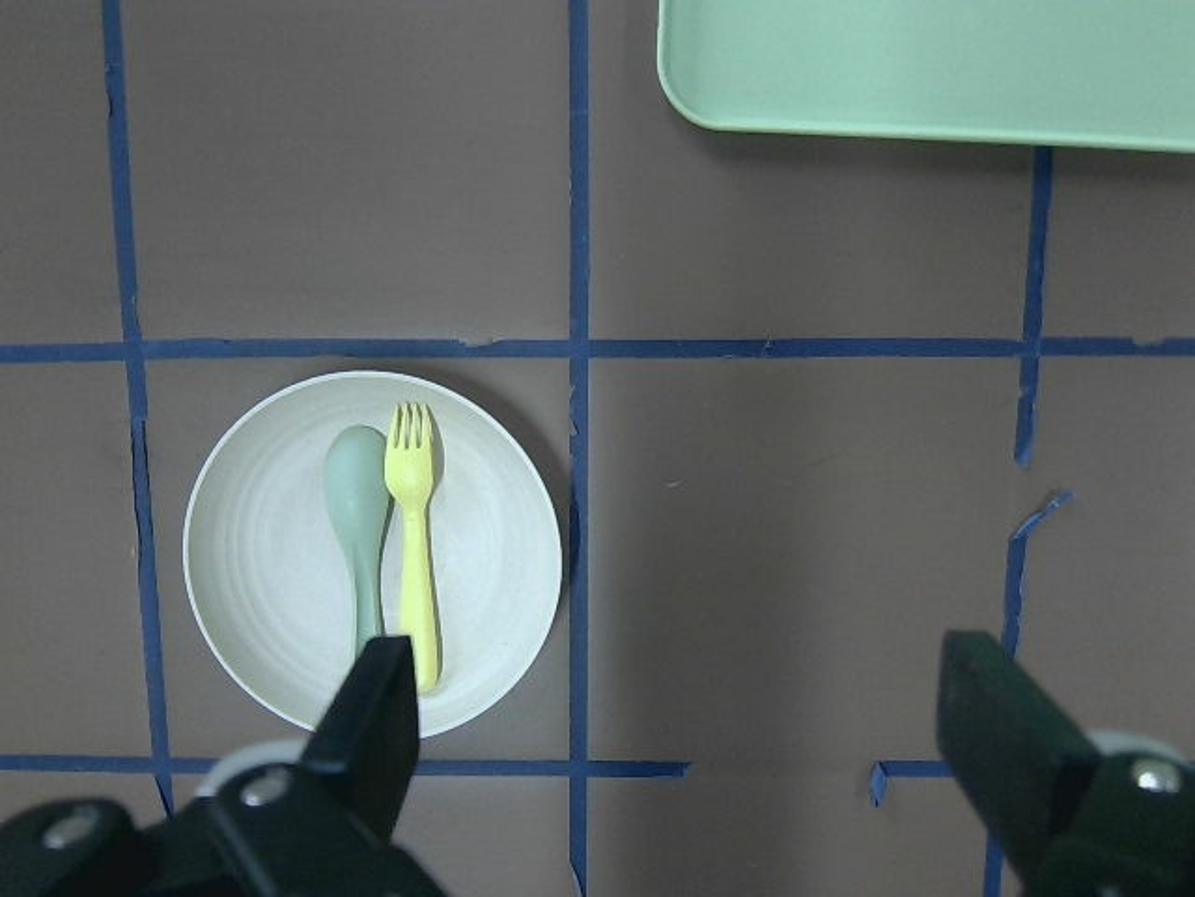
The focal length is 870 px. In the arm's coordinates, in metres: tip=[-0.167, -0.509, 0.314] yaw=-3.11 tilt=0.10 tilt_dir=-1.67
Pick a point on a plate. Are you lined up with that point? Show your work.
Plate: at (264, 561)
Going straight down, the gripper lands at: (640, 456)
Error right in the picture ≈ -0.205 m
Error up in the picture ≈ -0.054 m
Picture right, in the arm's axes = (cos(yaw), sin(yaw)) = (cos(-3.11), sin(-3.11)) = (-1.000, -0.032)
Picture up, in the arm's axes = (-sin(yaw), cos(yaw)) = (0.032, -1.000)
Move = error right × picture right + error up × picture up = -0.205 × (-1.000, -0.032) + (-0.054) × (0.032, -1.000) = (0.203, 0.061) m
Goal = tip + move = (-0.167, -0.509) + (0.203, 0.061) = (0.036, -0.448) m
Distance to move = √(0.203² + 0.061²) = 0.212 m
Lined up (within 0.02 m)? 0.212 ≥ 0.02, so no
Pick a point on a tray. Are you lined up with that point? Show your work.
Tray: at (1059, 73)
Going straight down, the gripper lands at: (640, 456)
Error right in the picture ≈ 0.214 m
Error up in the picture ≈ 0.191 m
Picture right, in the arm's axes = (cos(yaw), sin(yaw)) = (cos(-3.11), sin(-3.11)) = (-1.000, -0.032)
Picture up, in the arm's axes = (-sin(yaw), cos(yaw)) = (0.032, -1.000)
Move = error right × picture right + error up × picture up = 0.214 × (-1.000, -0.032) + 0.191 × (0.032, -1.000) = (-0.208, -0.198) m
Goal = tip + move = (-0.167, -0.509) + (-0.208, -0.198) = (-0.375, -0.707) m
Distance to move = √((-0.208)² + (-0.198)²) = 0.287 m
Lined up (within 0.02 m)? 0.287 ≥ 0.02, so no
